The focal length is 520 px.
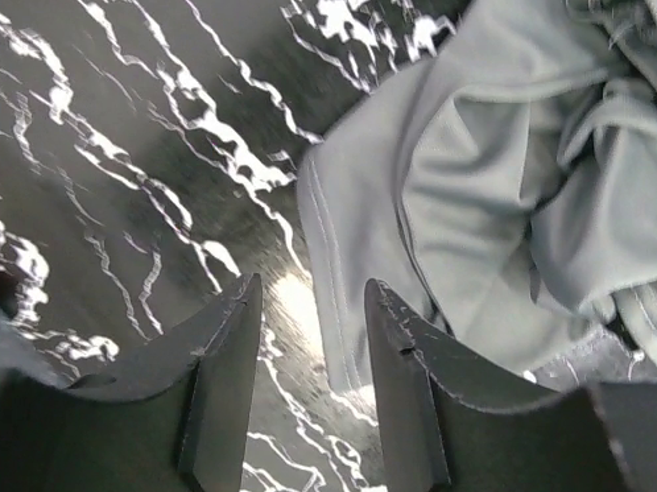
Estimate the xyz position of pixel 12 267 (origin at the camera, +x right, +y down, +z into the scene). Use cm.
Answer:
(-20.6, 1.4, 33.0)

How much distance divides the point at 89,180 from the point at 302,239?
140mm

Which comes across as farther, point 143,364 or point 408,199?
point 408,199

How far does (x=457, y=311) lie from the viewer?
0.998ft

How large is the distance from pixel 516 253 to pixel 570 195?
0.063 m

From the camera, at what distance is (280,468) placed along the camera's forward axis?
34.7 centimetres

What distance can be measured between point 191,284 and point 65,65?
0.515ft

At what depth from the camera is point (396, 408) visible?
0.302ft

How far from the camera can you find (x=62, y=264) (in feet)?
1.079

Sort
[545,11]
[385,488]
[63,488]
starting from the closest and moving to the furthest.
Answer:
[63,488]
[385,488]
[545,11]

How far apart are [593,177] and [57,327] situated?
331mm

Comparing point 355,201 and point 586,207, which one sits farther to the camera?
point 355,201

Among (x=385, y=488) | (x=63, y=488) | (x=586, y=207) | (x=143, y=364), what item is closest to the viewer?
(x=63, y=488)

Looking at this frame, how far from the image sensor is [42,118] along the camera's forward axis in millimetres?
314

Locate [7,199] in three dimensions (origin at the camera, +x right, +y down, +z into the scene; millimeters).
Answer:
(-207, -30, 323)

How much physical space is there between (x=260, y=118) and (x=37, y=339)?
20.8 centimetres

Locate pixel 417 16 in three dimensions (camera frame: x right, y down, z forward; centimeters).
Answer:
(5.2, -13.5, 29.7)

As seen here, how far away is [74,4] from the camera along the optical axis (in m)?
0.302

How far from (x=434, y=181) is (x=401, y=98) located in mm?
51

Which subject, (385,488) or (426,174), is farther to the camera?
(426,174)

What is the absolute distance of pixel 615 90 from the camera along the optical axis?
0.252m

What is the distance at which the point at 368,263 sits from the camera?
0.311m

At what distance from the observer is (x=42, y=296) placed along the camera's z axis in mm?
333
